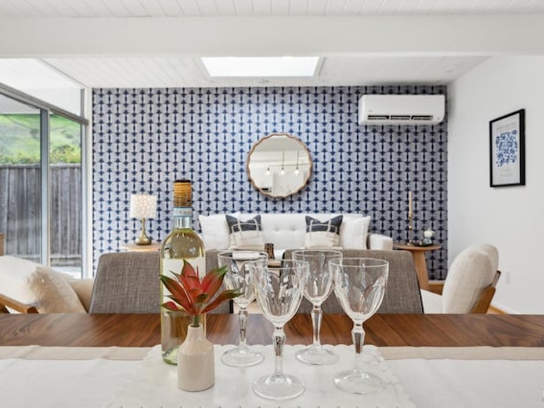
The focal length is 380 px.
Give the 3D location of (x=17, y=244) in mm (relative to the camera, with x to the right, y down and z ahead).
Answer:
(-2455, 393, 3685)

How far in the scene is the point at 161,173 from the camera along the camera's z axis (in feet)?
16.7

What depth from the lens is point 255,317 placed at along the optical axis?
0.98 metres

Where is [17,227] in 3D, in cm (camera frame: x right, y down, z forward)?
(-245, 23, 368)

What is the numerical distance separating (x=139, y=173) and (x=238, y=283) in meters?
4.78

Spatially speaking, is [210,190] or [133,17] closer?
[133,17]

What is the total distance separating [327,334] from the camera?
838mm

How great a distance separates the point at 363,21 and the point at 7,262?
118 inches

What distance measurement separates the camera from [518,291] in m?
3.59

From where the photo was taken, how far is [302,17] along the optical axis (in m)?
3.14

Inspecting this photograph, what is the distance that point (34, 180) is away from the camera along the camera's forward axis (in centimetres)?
391

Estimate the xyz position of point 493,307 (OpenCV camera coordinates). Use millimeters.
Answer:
(2270, 1064, 3945)

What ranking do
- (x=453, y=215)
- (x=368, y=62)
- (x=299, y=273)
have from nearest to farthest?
(x=299, y=273) < (x=368, y=62) < (x=453, y=215)

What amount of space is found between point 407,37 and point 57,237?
4.21 m

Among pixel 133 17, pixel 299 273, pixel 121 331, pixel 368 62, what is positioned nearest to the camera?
pixel 299 273

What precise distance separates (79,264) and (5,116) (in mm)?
2145

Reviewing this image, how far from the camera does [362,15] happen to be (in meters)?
3.14

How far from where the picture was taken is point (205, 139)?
5.06 metres

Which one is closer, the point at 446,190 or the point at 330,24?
the point at 330,24

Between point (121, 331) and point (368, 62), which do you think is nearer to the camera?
point (121, 331)

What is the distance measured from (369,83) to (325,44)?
1925 mm

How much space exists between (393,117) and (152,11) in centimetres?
303

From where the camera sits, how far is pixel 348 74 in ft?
14.7
